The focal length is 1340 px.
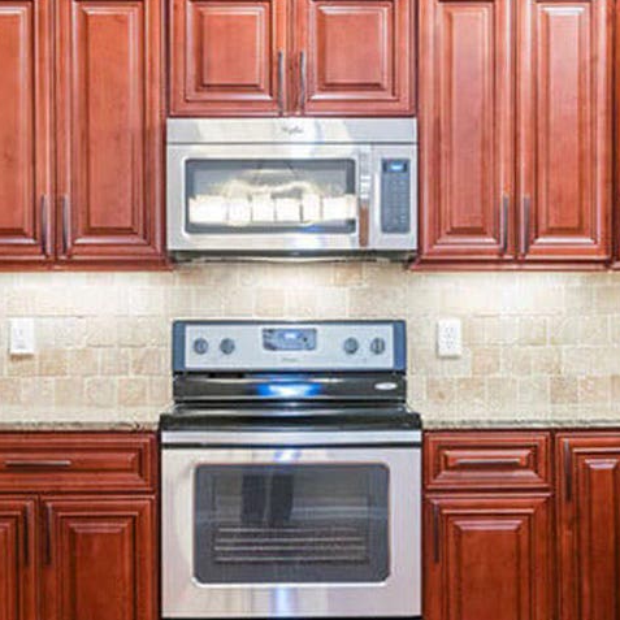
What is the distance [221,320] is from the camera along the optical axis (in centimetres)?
440

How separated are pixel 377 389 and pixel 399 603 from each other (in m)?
0.67

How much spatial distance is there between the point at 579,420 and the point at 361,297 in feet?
3.00

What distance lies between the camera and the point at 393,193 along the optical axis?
4.14 m

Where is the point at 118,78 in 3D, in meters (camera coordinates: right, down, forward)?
(-0.60, -0.72, 4.17)

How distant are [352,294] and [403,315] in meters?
0.19

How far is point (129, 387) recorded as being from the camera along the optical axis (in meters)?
4.51

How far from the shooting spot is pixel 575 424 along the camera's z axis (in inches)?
156

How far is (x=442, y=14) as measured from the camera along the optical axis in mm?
4235

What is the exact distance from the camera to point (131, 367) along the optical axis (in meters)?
4.51

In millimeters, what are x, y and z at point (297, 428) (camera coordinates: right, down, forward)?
(-39, 348, 3936)

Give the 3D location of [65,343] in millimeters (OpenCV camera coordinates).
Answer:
(-830, 115, 4505)

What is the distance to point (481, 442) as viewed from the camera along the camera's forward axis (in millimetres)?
3966

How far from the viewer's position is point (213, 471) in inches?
154

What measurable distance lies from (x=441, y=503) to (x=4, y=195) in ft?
5.40

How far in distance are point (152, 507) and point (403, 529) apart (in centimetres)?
74

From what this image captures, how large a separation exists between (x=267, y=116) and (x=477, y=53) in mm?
691

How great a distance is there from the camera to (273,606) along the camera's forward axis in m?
3.91
